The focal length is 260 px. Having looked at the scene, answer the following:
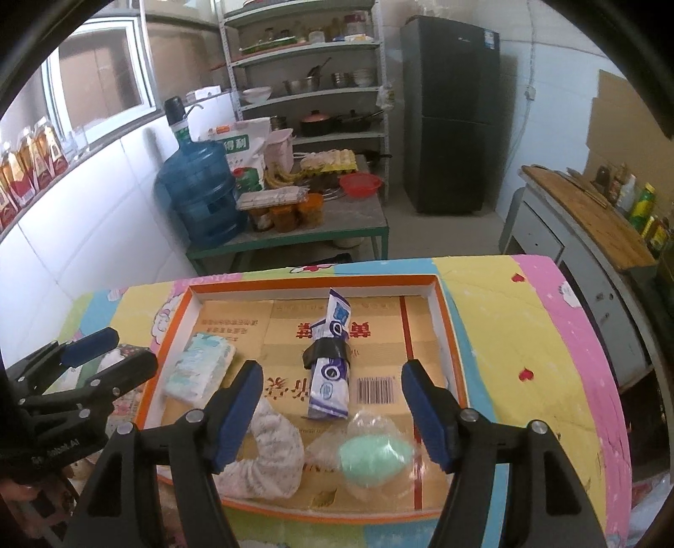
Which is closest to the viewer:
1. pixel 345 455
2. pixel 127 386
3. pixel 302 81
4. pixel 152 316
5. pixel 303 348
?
pixel 127 386

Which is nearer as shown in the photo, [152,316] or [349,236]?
[152,316]

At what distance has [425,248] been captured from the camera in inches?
61.48

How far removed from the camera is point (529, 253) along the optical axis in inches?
32.00

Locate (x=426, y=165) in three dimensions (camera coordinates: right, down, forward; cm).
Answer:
(62.6, -87.0, 150.9)

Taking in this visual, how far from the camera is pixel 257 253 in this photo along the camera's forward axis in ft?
5.356

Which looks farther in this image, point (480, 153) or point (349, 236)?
point (480, 153)

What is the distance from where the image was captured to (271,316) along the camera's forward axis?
11.15 inches

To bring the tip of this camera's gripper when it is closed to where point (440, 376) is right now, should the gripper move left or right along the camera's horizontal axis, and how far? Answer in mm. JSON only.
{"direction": "right", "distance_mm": 95}

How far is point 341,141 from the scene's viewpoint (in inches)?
65.66

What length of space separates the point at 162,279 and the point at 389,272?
821mm

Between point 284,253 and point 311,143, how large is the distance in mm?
855

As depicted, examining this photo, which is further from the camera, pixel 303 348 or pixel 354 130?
pixel 354 130

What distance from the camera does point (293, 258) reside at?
157.1cm

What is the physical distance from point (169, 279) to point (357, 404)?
0.885 metres

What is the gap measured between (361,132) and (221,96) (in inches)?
38.58

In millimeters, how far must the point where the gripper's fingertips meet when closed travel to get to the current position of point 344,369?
70

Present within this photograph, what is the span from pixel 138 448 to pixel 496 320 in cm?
31.3

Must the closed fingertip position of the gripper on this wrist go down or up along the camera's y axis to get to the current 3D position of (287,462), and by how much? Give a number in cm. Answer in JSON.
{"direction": "down", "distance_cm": 8.6}

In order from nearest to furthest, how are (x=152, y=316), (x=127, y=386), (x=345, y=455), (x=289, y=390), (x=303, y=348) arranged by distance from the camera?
(x=127, y=386), (x=345, y=455), (x=289, y=390), (x=303, y=348), (x=152, y=316)

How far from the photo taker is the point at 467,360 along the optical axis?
22.3cm

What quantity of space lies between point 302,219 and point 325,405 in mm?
807

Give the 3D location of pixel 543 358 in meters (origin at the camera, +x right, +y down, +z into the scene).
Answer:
(0.227, 0.070, 0.205)

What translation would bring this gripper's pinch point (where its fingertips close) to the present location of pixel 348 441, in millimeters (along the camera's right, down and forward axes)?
(8, 63, 24)

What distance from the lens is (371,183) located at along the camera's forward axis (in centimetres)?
102.3

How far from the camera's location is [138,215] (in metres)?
0.635

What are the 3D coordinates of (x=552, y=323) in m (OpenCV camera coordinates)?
(0.266, 0.036, 0.230)
